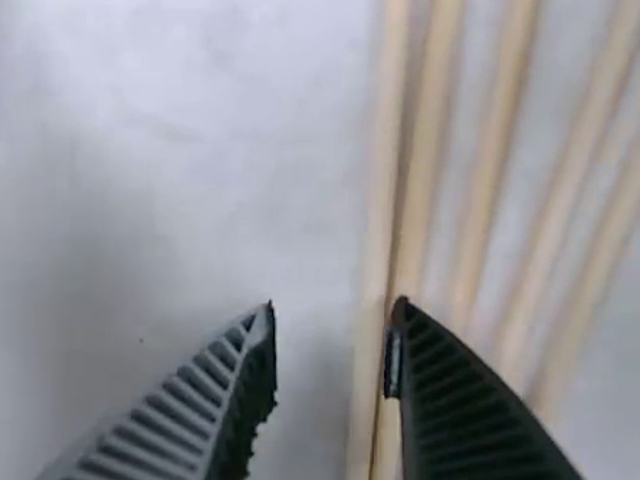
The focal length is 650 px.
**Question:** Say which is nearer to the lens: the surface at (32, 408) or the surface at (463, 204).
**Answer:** The surface at (463, 204)

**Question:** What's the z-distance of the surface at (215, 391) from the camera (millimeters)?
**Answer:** 106 millimeters

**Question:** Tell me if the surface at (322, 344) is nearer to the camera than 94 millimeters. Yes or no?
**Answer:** No

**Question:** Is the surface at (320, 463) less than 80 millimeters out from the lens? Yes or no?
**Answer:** No

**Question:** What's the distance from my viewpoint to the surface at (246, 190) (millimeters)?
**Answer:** 127 millimeters

